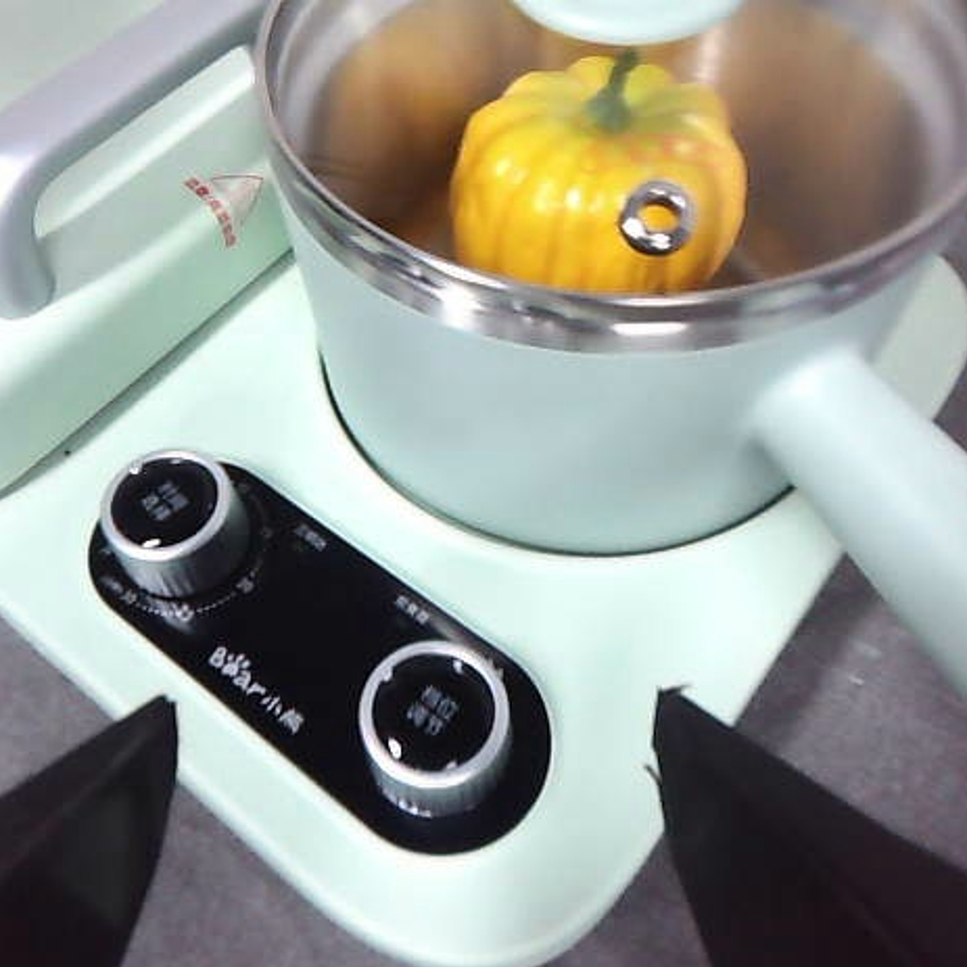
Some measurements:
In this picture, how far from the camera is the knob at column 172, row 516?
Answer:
9.1 in
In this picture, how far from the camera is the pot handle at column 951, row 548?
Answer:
6.6 in
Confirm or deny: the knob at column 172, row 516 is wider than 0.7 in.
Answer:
yes
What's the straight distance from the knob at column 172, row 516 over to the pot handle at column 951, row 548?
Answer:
6.6 in
